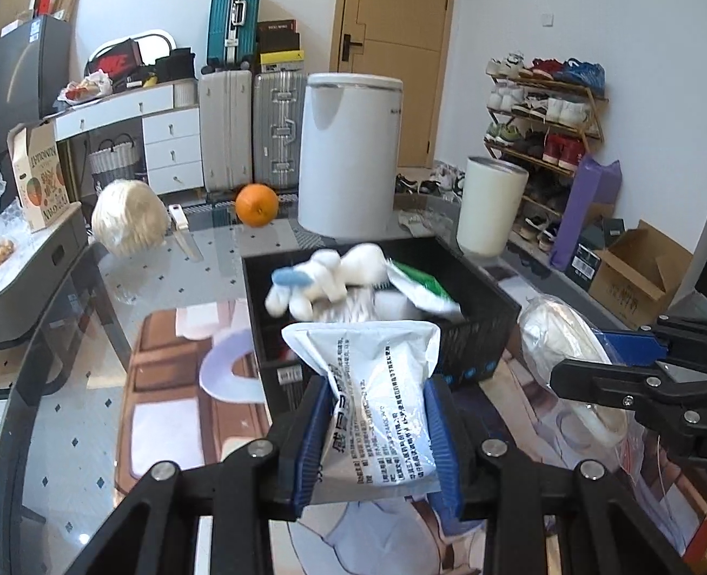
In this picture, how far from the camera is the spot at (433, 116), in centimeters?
242.1 cm.

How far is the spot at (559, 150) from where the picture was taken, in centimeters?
126.9 cm.

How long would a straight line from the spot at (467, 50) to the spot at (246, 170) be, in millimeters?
1803 mm.

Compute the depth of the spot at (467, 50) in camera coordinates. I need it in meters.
1.908 m.

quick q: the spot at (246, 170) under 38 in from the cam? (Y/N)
N.

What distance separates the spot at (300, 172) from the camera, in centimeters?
45.6 cm.

